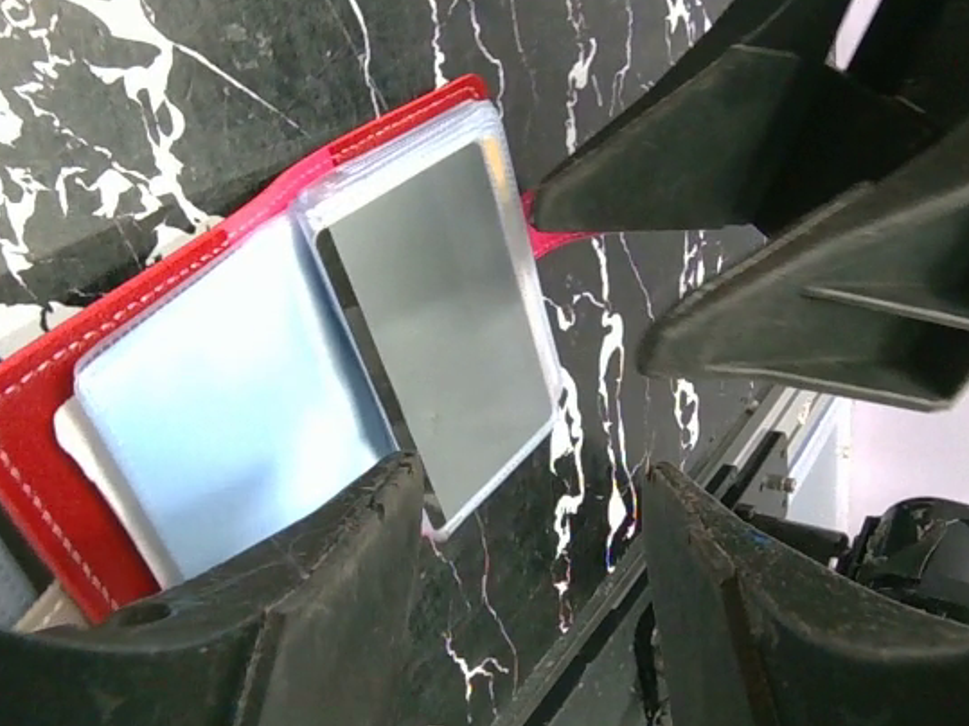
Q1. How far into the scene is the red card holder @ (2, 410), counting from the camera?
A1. 10.9 cm

